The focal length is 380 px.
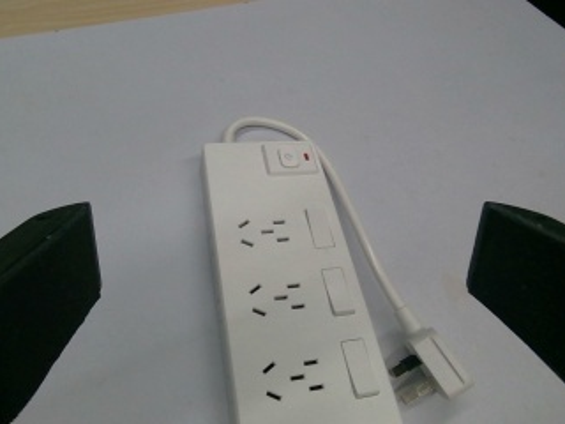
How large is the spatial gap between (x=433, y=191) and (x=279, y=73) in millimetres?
179

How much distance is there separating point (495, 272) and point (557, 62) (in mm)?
523

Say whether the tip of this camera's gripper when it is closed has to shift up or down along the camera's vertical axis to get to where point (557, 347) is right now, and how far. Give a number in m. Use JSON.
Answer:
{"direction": "down", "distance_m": 0.024}

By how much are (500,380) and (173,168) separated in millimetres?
264

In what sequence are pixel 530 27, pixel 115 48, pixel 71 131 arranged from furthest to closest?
pixel 530 27 > pixel 115 48 > pixel 71 131

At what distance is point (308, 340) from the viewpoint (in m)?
0.215

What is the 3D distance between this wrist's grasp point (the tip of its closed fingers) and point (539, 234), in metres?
0.059

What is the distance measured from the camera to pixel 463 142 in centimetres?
36.7

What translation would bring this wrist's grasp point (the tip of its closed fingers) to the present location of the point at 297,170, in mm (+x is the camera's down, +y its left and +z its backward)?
(-32, -8, -165)

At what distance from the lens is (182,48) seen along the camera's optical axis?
0.366 m

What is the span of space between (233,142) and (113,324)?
0.532ft

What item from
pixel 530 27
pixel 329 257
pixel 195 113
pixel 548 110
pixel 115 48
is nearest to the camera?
pixel 329 257

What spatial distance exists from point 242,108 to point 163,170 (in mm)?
96

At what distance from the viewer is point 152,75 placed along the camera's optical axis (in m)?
0.338

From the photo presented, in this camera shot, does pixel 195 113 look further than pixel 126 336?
Yes

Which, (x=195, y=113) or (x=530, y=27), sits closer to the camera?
(x=195, y=113)

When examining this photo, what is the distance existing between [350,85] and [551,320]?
13.24 inches

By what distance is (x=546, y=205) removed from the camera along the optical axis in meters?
0.344

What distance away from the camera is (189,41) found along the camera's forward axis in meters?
0.373

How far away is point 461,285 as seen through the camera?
0.282m

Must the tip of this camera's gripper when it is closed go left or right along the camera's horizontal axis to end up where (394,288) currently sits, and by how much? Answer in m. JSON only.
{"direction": "right", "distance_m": 0.068}

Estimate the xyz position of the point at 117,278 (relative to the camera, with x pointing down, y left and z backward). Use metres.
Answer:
(0.042, 0.104, -0.235)

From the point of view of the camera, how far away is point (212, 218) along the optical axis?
0.245m

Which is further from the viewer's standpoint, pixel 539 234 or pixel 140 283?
pixel 140 283

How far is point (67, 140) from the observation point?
283 millimetres

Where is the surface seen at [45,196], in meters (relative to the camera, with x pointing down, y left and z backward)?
(-0.010, 0.165, -0.254)

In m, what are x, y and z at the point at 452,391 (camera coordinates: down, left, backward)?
(0.096, -0.091, -0.211)
